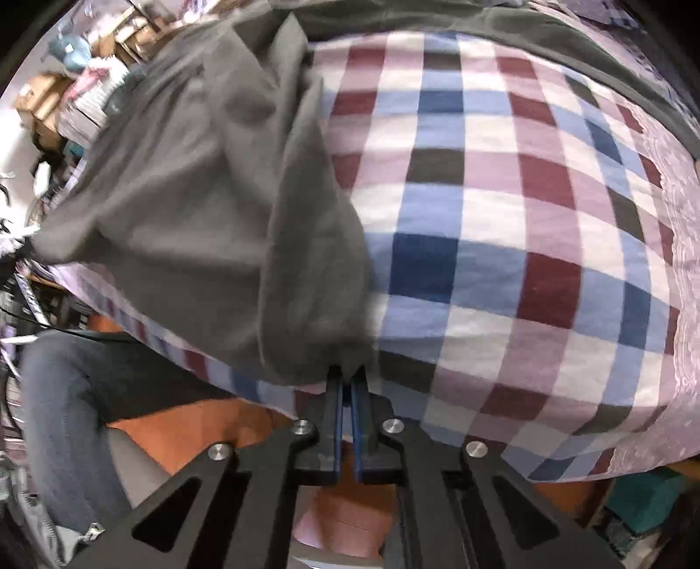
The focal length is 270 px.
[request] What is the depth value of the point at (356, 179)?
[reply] about 4.6 inches
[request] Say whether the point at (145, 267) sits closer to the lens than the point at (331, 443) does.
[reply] nope
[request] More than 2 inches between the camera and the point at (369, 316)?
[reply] yep
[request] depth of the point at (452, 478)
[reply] about 2.4 inches
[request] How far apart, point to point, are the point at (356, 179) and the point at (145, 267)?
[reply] about 6.1 inches
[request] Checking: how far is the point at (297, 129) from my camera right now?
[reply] about 3.9 inches
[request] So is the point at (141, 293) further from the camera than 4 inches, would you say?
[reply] yep
